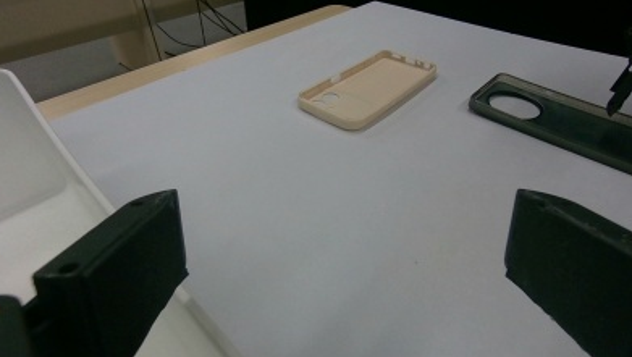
Query: What's the z-distance of pixel (340, 201) from the camera in centimetres?
Result: Relative to the camera, pixel (340, 201) sits at a depth of 26.2 centimetres.
Query: Which is the closer of the two, pixel (524, 67) or pixel (445, 251)?
Result: Comparing pixel (524, 67) with pixel (445, 251), the nearer to the camera is pixel (445, 251).
Query: Please determine how far apart pixel (524, 67) and pixel (328, 68) are. (in centimetres)
Result: Pixel (328, 68) lies at a distance from pixel (524, 67) of about 24.4 centimetres.
Query: How far into the scene is pixel (417, 113), counting from the camera in centimetres?
Result: The distance from the camera to pixel (417, 113) is 35.6 centimetres.
Query: What's the z-distance of pixel (328, 68) from the camera in centimetres?
Result: The distance from the camera to pixel (328, 68) is 43.5 centimetres.
Query: Which one's further back, pixel (382, 193) or pixel (375, 349)?
Result: Between pixel (382, 193) and pixel (375, 349), the object deeper in the scene is pixel (382, 193).
Query: Find the real distance, not the image one, between pixel (417, 113) and pixel (445, 251). (in centimetres)
Result: Taking depth into account, pixel (417, 113) and pixel (445, 251) are 17.2 centimetres apart.
